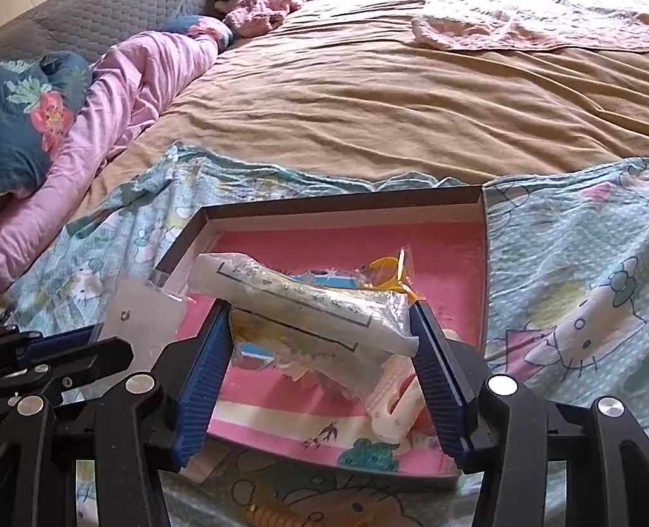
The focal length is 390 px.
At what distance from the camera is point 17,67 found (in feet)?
1.887

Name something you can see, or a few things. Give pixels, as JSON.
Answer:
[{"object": "longer clear packet", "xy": [306, 309]}]

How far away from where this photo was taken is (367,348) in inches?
4.44

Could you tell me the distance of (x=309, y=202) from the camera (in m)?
0.368

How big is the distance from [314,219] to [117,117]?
27.93 inches

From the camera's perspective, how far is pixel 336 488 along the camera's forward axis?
21.3cm

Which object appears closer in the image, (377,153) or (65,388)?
(65,388)

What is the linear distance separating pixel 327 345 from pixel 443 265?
21.0cm

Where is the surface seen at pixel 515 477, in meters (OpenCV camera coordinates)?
(0.032, 0.038, 0.054)

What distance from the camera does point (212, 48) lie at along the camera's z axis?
3.773 ft

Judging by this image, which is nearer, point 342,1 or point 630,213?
point 630,213

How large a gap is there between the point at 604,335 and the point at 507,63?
0.462 metres

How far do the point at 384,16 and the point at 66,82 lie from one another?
0.844m

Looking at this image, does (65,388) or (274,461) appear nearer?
(65,388)

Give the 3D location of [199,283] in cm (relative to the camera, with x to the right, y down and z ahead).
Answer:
(-4.1, 0.7, 12.3)

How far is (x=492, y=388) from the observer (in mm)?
76

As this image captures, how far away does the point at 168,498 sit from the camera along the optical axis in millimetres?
225

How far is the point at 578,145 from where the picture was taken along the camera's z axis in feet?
1.083
